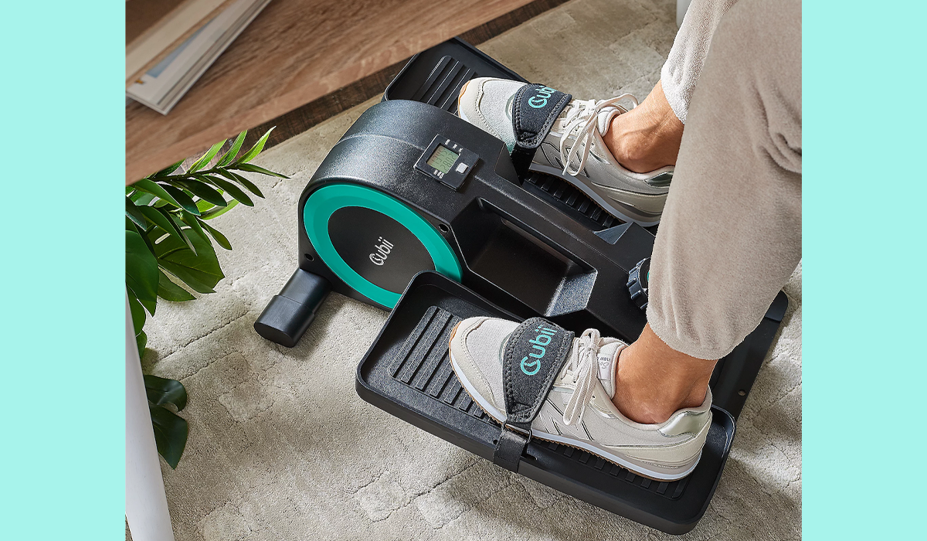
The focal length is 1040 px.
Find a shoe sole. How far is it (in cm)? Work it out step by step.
Pixel: (557, 438)
Edge pixels: (451, 368), (677, 479)
Span in pixels = sqrt((677 - 451)^2 + (479 - 368)^2) = 252 px
Real span: about 22.6 cm
Distance from the camera = focal length * real span / span in pixels = 1040 * 22.6 / 252 = 93.3 cm
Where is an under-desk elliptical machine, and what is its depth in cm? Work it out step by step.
Pixel: (483, 258)
Edge pixels: (339, 143), (710, 491)
Span in pixels = sqrt((710 - 339)^2 + (491 - 143)^2) = 509 px
Real span: about 48.3 cm
Distance from the camera = focal length * real span / span in pixels = 1040 * 48.3 / 509 = 98.7 cm
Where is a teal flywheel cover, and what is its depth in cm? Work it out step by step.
Pixel: (384, 206)
Edge pixels: (304, 208), (460, 271)
Span in pixels = sqrt((460 - 304)^2 + (271 - 208)^2) = 168 px
Real span: about 16.1 cm
Distance from the camera = focal length * real span / span in pixels = 1040 * 16.1 / 168 = 99.7 cm
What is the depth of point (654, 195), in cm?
103.6
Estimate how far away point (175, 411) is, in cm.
102.7
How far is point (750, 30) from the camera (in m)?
0.63
